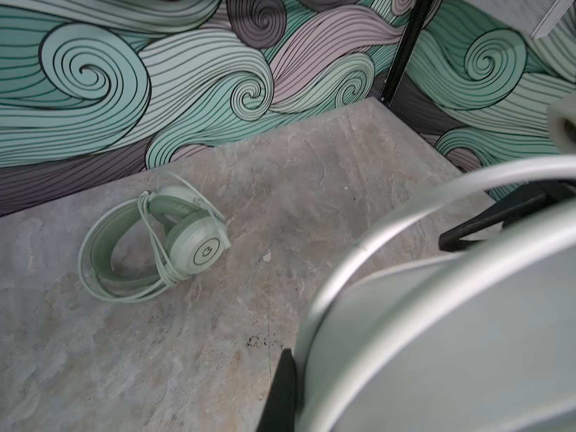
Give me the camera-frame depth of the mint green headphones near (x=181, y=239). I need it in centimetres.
Maybe 36.9 cm.

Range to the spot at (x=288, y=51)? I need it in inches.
22.6 in or so.

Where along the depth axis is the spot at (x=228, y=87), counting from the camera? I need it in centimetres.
Depth: 56.1 cm.

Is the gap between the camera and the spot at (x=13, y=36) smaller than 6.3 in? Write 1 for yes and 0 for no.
0

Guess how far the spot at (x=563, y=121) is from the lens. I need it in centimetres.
Roughly 14.6 cm from the viewpoint.

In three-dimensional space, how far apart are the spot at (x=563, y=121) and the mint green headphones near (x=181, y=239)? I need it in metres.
Somewhere around 0.409 m.

